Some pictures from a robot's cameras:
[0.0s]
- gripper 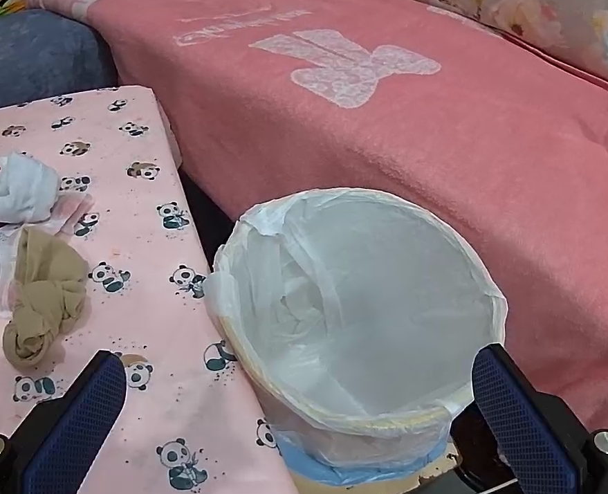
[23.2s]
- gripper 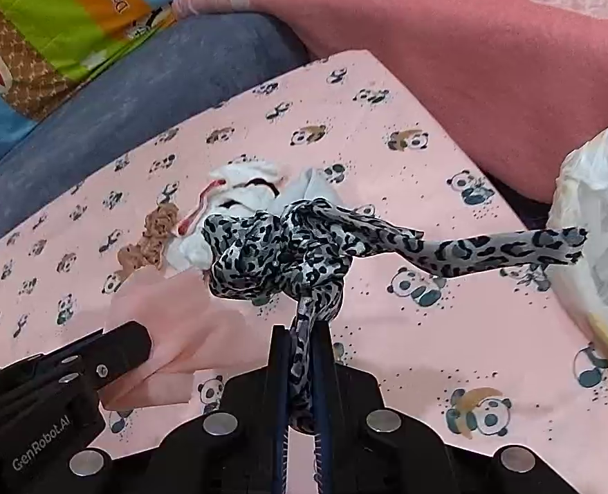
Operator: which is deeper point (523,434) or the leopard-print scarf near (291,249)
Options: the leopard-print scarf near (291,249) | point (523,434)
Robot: point (523,434)
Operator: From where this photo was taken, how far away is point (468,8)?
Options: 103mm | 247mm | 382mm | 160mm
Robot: 382mm
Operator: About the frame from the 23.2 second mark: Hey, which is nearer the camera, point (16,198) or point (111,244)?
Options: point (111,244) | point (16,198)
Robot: point (111,244)
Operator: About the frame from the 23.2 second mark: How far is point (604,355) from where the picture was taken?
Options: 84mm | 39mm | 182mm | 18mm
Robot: 182mm
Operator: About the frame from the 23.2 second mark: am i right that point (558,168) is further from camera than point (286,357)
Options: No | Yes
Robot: Yes
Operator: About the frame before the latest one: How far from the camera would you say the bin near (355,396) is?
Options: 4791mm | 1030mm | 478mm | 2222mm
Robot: 478mm
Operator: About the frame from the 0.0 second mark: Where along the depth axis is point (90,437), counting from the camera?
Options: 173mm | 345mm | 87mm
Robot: 87mm
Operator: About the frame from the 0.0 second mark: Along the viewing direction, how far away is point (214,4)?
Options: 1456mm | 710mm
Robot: 710mm
